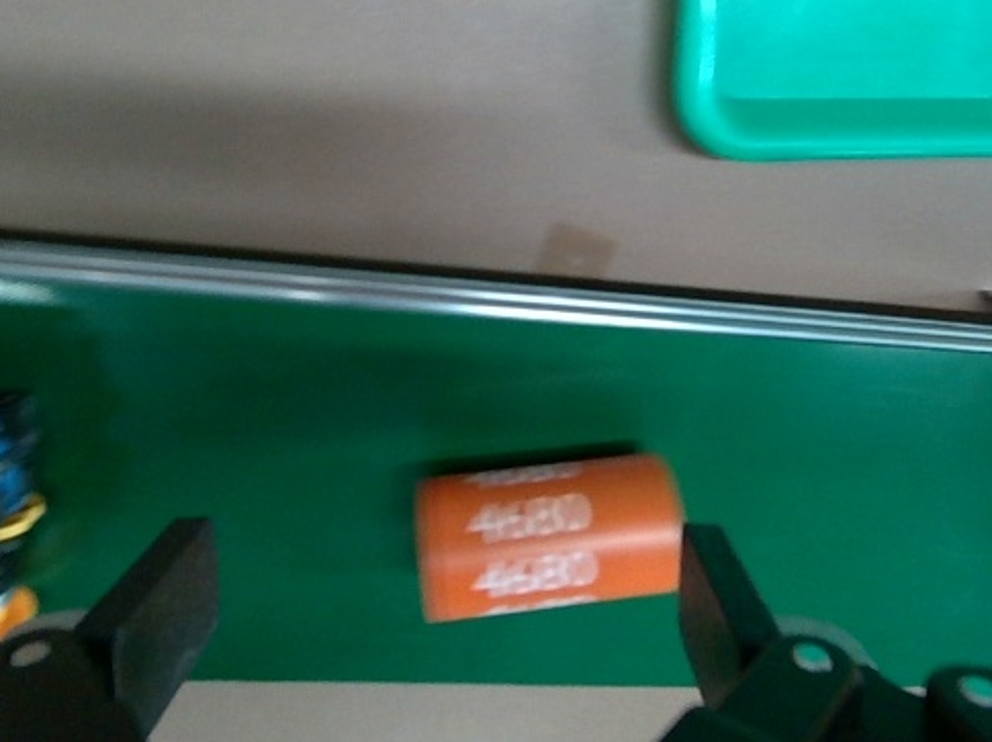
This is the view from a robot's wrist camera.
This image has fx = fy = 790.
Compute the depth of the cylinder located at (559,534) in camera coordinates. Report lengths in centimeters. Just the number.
25.0
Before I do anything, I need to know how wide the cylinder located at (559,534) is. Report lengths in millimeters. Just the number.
45
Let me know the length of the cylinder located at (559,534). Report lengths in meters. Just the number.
0.084
